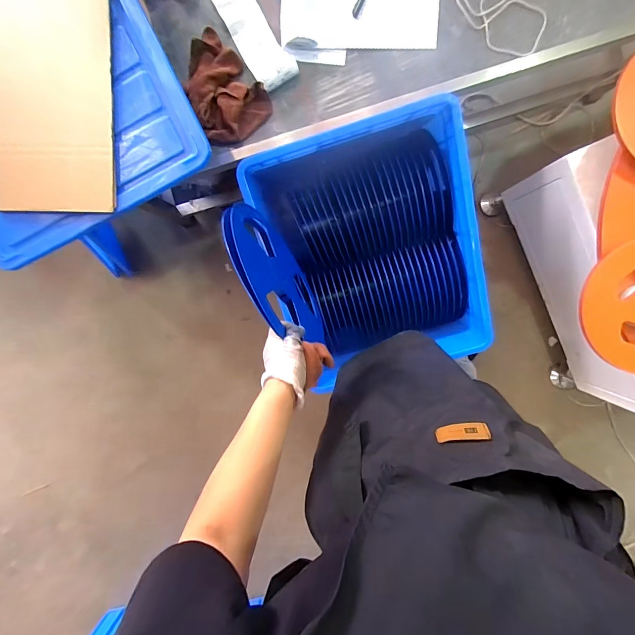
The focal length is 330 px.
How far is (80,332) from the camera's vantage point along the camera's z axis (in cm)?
124.3

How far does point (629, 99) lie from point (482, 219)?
562 mm

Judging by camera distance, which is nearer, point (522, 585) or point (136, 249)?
point (522, 585)

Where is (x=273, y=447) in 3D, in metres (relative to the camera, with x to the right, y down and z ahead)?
(-0.057, 0.168, 0.429)

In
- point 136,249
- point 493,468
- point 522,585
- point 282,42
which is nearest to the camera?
point 522,585

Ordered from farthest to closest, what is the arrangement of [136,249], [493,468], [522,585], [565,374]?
[136,249] → [565,374] → [493,468] → [522,585]

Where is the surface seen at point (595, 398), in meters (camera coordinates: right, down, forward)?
(0.915, 0.266, 1.093)

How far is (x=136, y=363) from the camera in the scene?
1378 millimetres

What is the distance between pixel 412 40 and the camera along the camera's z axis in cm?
72.6

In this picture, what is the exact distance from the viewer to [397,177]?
0.783 meters

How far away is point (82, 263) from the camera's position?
1346 millimetres

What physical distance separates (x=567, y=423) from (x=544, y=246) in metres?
0.651

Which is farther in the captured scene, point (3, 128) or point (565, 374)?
point (565, 374)

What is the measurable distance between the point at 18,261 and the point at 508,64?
108.7cm

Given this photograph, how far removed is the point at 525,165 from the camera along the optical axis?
117.1cm

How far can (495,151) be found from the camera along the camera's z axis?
1.137m

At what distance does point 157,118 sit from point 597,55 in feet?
4.051

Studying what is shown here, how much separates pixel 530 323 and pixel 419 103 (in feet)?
2.918

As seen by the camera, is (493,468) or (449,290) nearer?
(493,468)

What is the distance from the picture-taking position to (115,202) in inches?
24.86

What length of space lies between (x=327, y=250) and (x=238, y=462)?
0.567 metres

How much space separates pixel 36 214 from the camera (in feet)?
2.170

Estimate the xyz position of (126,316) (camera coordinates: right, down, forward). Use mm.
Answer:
(-739, -5, 1286)
